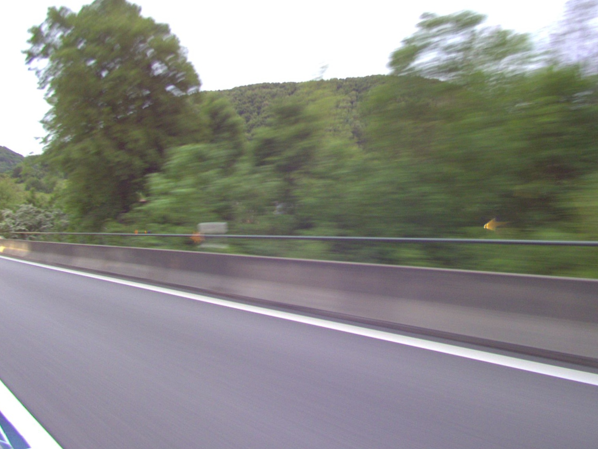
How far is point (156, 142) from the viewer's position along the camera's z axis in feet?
89.3

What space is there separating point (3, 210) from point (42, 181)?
2672 centimetres

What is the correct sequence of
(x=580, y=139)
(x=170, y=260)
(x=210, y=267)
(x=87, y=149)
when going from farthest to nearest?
(x=580, y=139), (x=87, y=149), (x=170, y=260), (x=210, y=267)

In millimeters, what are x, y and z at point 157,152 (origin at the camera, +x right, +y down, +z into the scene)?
(-9972, -4887, 27671)

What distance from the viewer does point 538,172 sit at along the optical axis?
81.2ft

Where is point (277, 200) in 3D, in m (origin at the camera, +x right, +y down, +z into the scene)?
(-1.15, -1.24, 21.23)

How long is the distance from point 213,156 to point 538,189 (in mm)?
14742

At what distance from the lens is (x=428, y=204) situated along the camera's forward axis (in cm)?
1945

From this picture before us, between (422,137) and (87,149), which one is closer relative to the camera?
(422,137)

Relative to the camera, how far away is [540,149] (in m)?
19.5

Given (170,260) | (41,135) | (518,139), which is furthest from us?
(41,135)

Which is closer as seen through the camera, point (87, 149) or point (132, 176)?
point (87, 149)

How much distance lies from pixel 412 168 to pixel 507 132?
456 centimetres

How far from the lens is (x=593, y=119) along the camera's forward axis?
86.8 feet

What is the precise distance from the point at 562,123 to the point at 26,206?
47425 mm

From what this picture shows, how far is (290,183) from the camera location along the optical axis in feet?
69.0

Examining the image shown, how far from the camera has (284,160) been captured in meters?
20.5

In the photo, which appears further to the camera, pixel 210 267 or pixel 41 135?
pixel 41 135

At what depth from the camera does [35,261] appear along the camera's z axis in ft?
57.6

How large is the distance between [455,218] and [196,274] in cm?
1247

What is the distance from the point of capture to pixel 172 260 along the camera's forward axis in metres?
9.70

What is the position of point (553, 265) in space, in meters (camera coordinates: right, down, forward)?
(9.06, 1.43, 13.87)

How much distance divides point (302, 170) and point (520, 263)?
447 inches
